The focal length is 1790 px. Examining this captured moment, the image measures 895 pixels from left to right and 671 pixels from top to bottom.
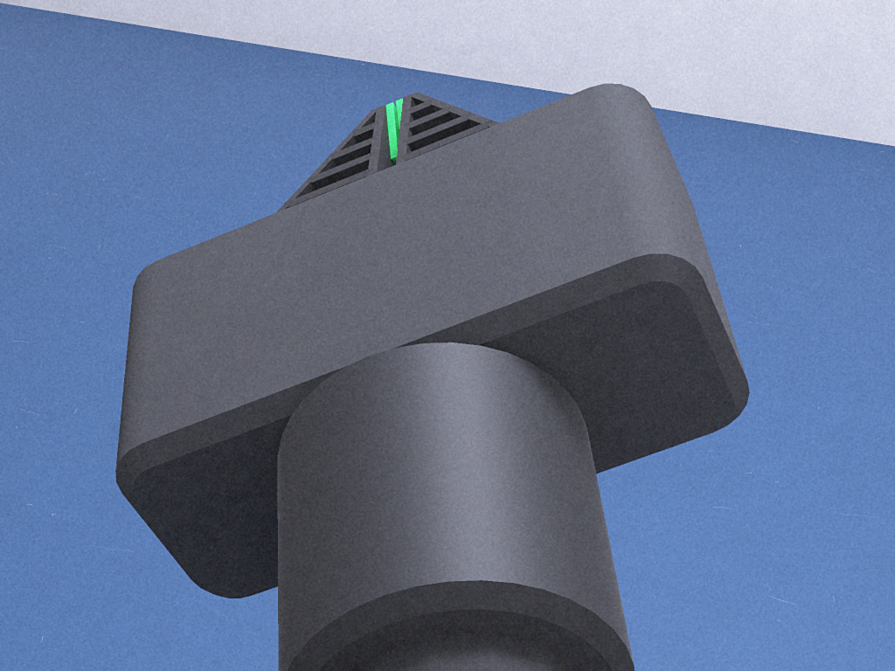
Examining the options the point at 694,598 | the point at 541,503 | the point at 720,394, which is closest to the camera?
the point at 541,503

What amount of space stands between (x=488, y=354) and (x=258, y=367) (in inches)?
1.82

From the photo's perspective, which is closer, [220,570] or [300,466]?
[300,466]

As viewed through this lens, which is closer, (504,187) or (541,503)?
(541,503)

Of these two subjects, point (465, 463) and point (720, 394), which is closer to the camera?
point (465, 463)

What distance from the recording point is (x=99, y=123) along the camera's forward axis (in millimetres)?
2507

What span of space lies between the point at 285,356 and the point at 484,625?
0.08 m

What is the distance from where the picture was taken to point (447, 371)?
30.0cm

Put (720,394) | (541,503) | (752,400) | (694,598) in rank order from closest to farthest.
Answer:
(541,503) < (720,394) < (694,598) < (752,400)

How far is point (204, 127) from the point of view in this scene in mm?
2500

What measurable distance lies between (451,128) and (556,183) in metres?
0.06

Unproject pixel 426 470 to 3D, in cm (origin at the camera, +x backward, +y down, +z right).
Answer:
(-28.3, 2.1, -0.3)

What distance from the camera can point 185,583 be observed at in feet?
5.46

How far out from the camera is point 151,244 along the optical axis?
7.265 ft

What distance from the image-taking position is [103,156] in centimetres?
241.9

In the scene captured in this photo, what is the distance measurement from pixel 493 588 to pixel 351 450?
0.130 ft

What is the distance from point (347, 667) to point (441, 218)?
9.9 centimetres

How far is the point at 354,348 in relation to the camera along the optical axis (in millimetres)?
319

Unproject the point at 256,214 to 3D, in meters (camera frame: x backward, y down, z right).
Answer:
(-2.285, -0.155, -0.244)

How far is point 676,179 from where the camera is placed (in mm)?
343

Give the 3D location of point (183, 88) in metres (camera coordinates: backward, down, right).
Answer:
(-2.612, -0.361, -0.385)

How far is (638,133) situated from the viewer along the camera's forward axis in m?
0.34

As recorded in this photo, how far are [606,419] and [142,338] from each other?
9.3cm
